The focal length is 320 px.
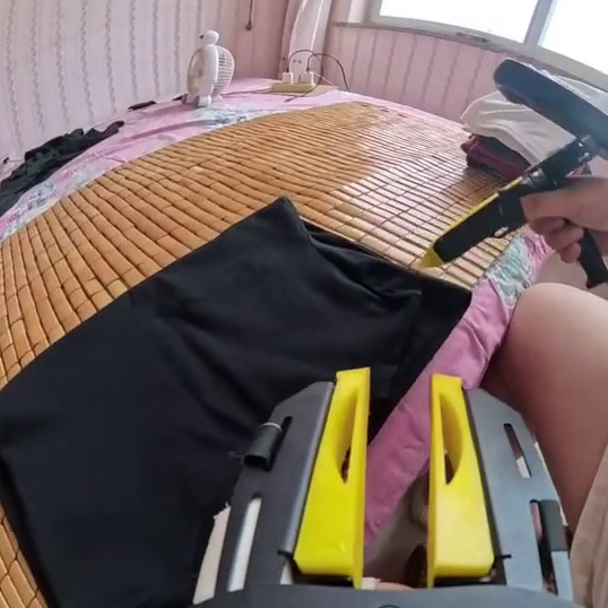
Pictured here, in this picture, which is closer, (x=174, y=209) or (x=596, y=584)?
(x=596, y=584)

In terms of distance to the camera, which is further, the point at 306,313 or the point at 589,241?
the point at 306,313

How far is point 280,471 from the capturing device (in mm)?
77

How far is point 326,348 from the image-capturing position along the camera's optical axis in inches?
12.88

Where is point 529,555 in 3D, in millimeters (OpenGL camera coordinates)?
(44, -52, -40)

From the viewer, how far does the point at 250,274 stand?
1.386ft

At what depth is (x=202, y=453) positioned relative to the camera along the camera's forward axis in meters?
0.255

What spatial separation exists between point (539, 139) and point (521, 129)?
4.6cm

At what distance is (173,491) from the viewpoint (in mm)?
233

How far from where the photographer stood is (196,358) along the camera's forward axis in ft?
1.083

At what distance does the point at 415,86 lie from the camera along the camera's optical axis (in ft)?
5.681

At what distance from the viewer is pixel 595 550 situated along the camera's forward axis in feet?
0.418

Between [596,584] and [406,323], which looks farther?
[406,323]

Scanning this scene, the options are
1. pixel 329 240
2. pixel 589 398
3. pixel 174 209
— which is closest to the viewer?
pixel 589 398

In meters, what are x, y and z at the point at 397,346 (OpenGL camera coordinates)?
(0.097, -0.043, -0.322)

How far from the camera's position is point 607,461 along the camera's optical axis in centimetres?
16.4

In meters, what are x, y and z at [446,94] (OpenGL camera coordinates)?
(0.743, 1.320, -1.620)

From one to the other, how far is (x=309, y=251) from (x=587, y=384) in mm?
379

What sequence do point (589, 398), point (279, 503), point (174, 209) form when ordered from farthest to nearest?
point (174, 209) > point (589, 398) > point (279, 503)

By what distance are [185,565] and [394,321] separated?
31.0cm

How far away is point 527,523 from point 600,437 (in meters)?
0.269

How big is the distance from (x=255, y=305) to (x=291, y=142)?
627 millimetres

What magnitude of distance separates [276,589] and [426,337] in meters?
0.318
